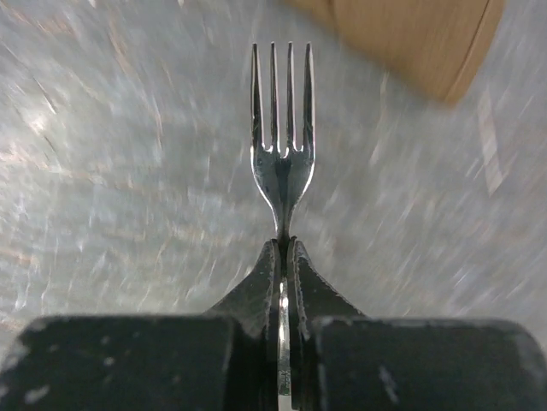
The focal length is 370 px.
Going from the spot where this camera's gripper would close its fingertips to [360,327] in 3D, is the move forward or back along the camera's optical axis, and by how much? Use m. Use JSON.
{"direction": "back", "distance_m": 0.116}

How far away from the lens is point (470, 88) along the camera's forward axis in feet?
0.796

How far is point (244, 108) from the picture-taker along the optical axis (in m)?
0.208

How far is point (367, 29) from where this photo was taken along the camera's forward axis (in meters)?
0.192

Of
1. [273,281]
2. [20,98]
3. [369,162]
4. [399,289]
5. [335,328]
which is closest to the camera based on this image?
[335,328]

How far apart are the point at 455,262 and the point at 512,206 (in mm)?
62

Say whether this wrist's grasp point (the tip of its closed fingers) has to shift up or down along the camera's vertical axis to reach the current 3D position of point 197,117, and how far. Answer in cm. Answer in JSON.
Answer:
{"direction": "up", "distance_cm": 6.5}

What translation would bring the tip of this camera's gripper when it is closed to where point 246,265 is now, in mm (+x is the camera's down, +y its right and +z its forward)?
(18, -21, 74)

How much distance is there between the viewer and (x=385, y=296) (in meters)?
0.252

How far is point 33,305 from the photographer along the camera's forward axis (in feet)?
0.646

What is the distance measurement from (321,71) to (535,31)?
0.164m

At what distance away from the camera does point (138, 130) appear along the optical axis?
196 mm

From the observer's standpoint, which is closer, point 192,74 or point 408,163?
point 192,74

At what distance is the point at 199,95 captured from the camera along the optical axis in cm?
20.1

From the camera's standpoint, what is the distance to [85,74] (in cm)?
18.6

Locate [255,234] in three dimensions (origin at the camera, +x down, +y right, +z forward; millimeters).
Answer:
(17, -11, 221)

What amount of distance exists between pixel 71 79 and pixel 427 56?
18.6 centimetres

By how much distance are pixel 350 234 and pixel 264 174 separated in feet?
0.409

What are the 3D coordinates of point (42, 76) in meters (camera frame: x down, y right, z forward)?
(-0.062, -0.111, 0.181)

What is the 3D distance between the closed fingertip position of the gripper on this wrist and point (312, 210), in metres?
0.082

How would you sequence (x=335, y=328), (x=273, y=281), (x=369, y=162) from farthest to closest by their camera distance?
1. (x=369, y=162)
2. (x=273, y=281)
3. (x=335, y=328)

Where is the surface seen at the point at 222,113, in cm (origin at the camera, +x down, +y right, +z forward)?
(-5.1, -2.8, 20.5)

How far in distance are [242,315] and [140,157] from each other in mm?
144

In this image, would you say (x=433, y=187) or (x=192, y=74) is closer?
(x=192, y=74)

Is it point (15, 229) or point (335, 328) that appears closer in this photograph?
point (335, 328)

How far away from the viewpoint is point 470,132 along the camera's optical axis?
248mm

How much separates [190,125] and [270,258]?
11.0 cm
